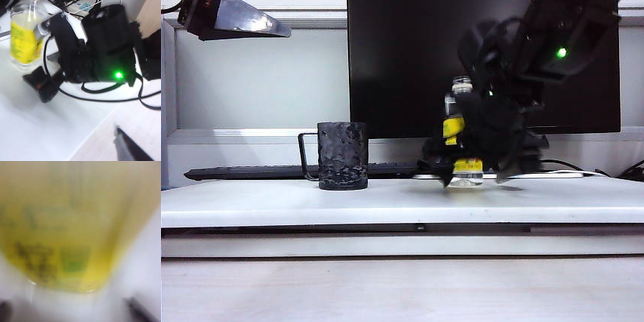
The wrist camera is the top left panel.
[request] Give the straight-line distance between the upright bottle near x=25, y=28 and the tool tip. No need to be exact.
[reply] Roughly 11 inches.
